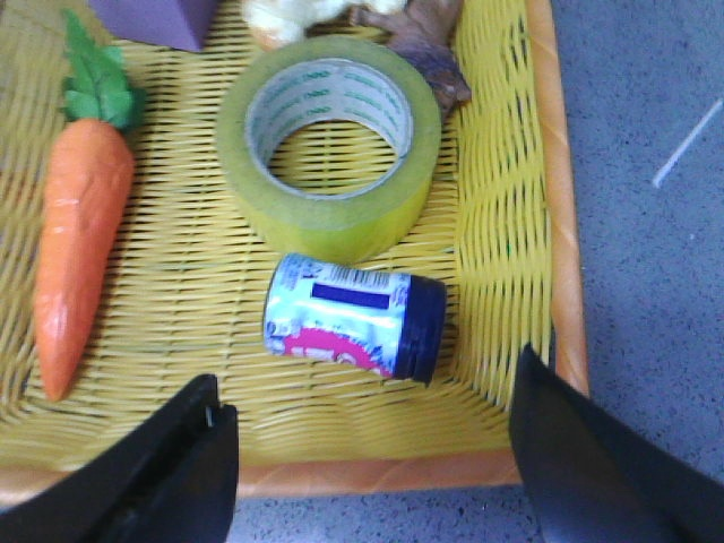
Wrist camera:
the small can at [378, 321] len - 7.7 cm
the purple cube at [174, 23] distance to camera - 32.3 cm
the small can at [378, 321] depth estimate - 23.8 cm
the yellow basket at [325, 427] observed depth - 24.1 cm
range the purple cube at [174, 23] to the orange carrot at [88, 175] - 10.6 cm
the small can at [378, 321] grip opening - 4.2 cm
